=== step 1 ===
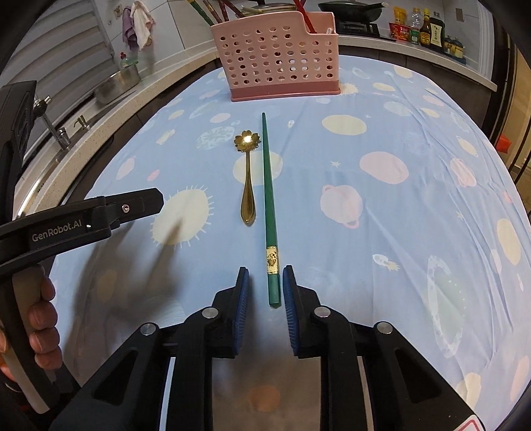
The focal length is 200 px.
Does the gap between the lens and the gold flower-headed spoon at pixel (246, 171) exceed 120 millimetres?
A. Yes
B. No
A
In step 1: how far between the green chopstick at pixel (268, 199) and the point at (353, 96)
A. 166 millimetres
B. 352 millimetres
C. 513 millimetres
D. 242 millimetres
D
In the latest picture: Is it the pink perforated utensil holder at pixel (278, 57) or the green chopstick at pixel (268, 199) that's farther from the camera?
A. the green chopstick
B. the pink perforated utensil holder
B
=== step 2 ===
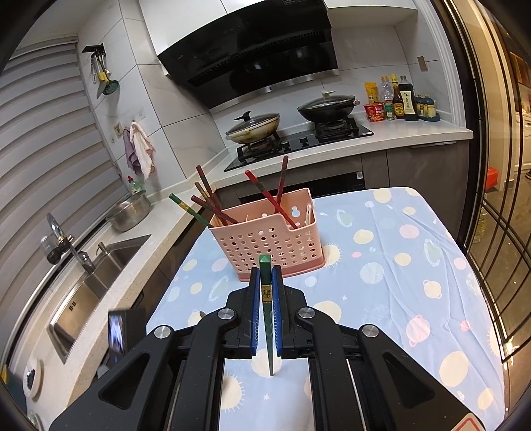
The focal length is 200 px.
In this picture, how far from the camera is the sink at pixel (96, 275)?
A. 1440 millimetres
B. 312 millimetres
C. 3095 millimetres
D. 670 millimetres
D
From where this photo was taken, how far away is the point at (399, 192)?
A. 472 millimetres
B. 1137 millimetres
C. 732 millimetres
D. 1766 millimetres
A
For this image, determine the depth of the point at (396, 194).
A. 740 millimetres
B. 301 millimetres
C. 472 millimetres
C
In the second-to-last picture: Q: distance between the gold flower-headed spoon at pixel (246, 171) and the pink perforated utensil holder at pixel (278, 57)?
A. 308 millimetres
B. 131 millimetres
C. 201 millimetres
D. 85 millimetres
C
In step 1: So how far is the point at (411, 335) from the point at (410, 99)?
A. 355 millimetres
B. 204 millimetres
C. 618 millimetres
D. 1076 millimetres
A
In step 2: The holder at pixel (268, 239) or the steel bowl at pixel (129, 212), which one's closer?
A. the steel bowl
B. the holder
B
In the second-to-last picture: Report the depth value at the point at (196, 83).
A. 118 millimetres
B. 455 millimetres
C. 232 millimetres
B
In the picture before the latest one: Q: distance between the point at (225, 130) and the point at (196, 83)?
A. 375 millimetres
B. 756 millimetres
A
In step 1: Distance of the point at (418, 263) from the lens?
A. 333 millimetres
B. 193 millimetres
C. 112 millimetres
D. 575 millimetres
C
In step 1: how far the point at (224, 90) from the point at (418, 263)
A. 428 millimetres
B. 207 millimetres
A
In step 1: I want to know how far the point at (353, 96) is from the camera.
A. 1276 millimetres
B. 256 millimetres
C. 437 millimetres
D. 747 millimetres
B
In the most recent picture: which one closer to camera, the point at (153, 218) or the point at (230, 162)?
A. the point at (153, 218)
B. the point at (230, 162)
A
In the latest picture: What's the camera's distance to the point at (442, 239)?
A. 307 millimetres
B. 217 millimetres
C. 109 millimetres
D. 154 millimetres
A
